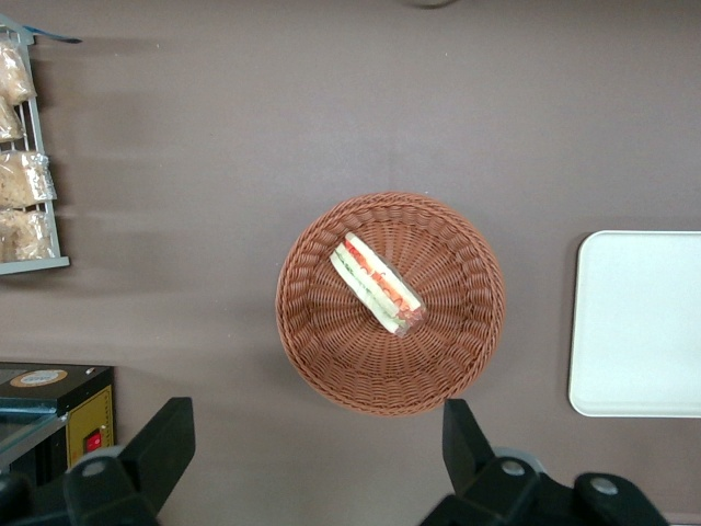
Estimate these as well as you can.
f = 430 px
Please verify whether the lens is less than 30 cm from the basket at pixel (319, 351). no
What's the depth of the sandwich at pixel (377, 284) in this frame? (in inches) 19.5 in
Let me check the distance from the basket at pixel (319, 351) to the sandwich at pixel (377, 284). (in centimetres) 15.2 cm
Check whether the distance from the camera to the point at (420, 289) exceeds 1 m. no
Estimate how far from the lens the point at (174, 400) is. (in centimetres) 14.2 cm
